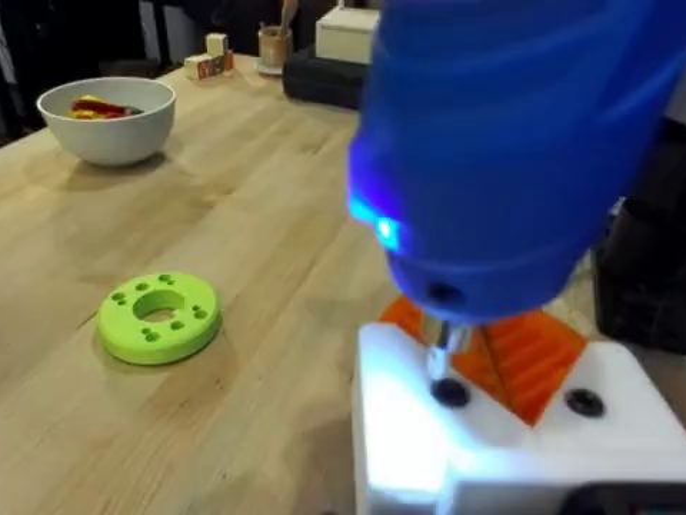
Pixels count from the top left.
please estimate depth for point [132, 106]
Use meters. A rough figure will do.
~0.68 m.

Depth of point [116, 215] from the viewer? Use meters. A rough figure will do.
~0.53 m.

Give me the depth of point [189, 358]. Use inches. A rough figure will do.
~15 in.

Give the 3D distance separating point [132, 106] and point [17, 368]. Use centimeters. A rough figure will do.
~42 cm.

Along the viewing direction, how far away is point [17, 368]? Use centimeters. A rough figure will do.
~36 cm.

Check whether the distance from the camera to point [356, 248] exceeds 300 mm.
Yep.

